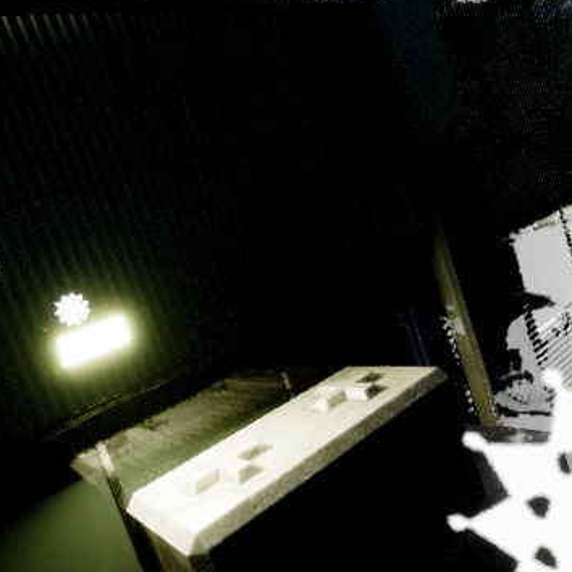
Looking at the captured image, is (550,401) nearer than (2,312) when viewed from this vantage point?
No

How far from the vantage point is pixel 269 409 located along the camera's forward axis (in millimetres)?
4082

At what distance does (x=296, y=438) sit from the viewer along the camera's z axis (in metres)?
2.99

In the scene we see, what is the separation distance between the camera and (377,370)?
3727 millimetres

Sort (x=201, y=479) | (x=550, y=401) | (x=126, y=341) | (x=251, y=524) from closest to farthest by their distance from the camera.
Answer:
(x=251, y=524)
(x=201, y=479)
(x=126, y=341)
(x=550, y=401)

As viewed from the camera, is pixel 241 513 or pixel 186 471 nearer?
pixel 241 513

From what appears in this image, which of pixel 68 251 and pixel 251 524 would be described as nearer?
pixel 251 524

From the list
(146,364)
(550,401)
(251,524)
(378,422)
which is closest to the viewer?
(251,524)

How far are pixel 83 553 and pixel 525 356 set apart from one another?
4668 millimetres

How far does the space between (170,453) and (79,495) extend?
63 cm

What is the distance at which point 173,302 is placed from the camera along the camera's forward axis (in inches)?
142

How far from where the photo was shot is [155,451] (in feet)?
11.5

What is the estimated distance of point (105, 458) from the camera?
10.8 feet

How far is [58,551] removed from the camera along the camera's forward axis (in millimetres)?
3096

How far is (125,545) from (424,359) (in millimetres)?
3129

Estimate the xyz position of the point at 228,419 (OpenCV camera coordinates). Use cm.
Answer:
(-44, 102, 387)

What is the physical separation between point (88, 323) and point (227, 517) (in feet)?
4.66

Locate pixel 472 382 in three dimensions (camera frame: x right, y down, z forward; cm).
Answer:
(190, 100, 530)

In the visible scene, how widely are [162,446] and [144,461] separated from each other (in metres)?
0.15

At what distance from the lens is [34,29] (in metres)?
3.29

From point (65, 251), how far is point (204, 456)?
154 cm

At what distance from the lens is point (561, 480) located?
0.27 meters

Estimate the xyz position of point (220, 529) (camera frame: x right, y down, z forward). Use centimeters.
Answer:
(-31, 113, 234)
